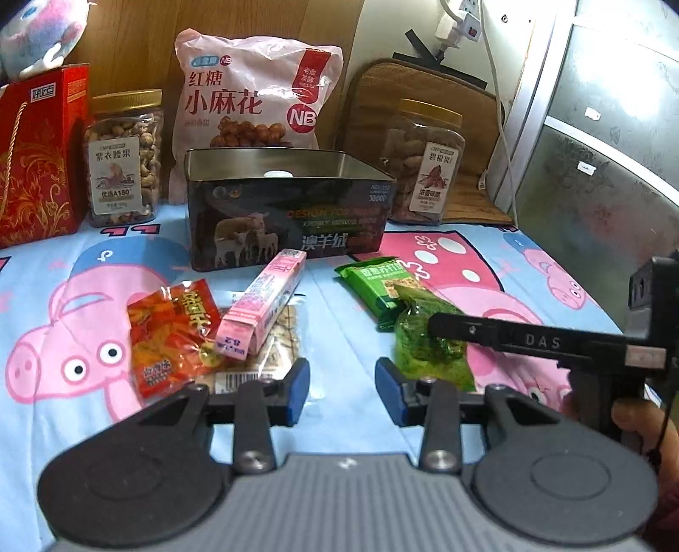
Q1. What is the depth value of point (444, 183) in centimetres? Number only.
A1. 40.4

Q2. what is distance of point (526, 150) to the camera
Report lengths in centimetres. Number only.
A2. 55.7

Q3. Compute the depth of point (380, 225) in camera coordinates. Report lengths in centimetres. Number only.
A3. 32.7

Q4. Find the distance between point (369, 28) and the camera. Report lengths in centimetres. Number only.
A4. 36.3

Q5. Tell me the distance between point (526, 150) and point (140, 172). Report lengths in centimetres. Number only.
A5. 69.9

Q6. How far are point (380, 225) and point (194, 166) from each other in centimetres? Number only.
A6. 21.5

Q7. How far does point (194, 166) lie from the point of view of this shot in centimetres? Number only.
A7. 29.8

